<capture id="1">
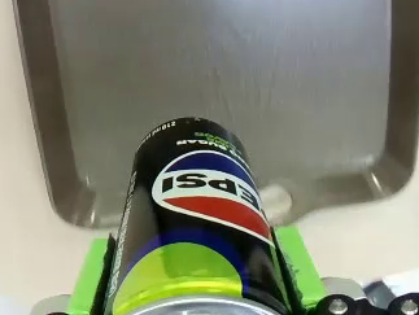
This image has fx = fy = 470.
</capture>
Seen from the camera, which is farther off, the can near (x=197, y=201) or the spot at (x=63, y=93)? the spot at (x=63, y=93)
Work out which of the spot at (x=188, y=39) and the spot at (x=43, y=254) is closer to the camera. the spot at (x=188, y=39)
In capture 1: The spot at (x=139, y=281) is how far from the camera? 4.4 inches
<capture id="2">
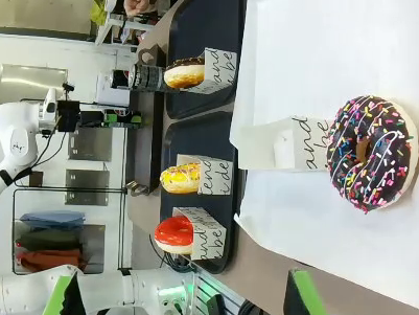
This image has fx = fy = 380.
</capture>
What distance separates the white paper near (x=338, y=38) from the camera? 13.9 inches
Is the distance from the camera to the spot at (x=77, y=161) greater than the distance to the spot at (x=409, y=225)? yes
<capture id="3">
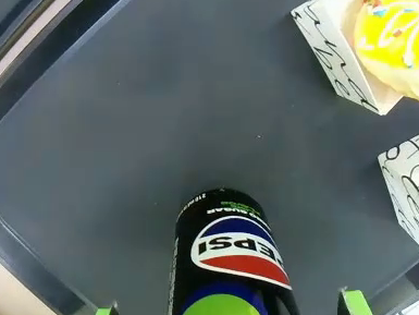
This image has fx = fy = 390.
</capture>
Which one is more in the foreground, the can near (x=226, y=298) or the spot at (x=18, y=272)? the can near (x=226, y=298)
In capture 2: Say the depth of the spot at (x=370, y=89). 12.4 inches
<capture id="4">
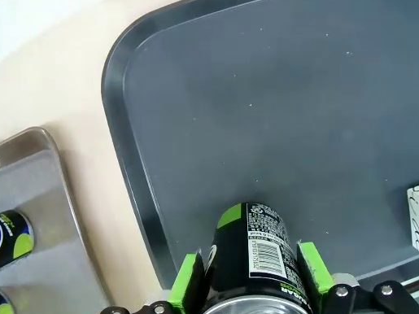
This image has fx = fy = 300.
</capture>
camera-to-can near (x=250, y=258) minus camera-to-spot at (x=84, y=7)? -3.5 inches
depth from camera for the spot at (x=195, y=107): 7.9 inches
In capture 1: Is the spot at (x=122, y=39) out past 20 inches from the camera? no
